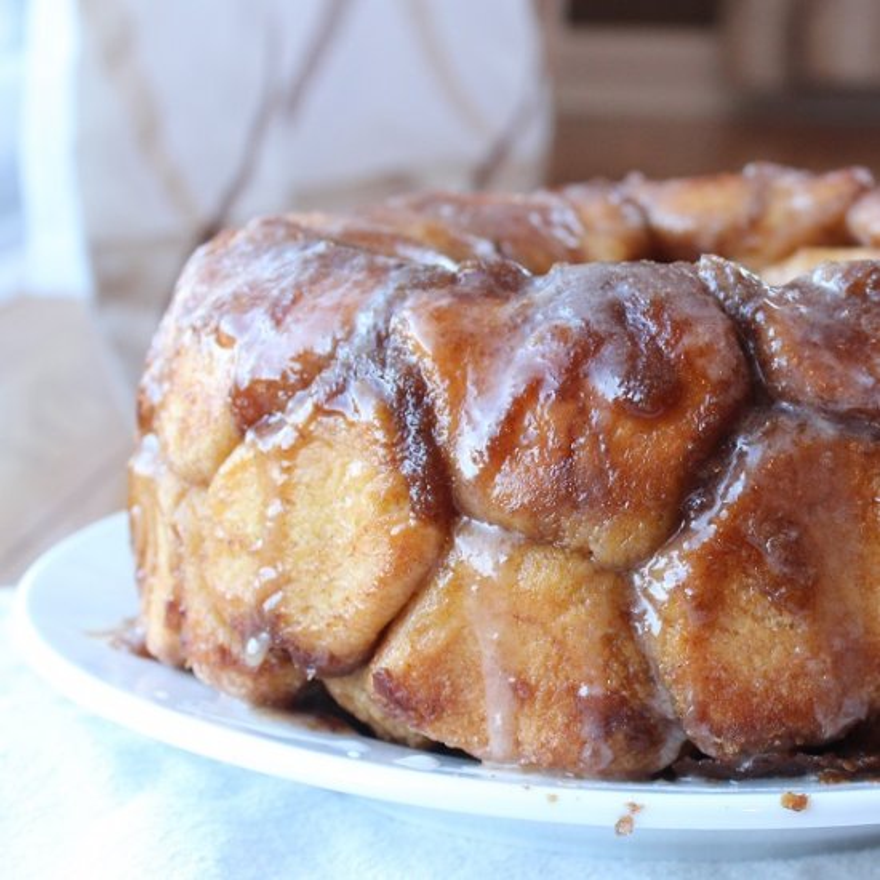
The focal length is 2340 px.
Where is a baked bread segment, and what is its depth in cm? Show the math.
Pixel: (578, 397)
Opposite edges: (392, 333), (725, 429)
Size in the image = √((725 - 392)² + (429 - 333)²) = 347 px
Physical size ≈ 5.3 cm
Depth = focal length × physical size / size in the image = 2340 × 5.3 / 347 = 35.7 cm
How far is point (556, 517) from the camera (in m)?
0.357
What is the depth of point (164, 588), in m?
0.413
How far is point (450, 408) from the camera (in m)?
0.363
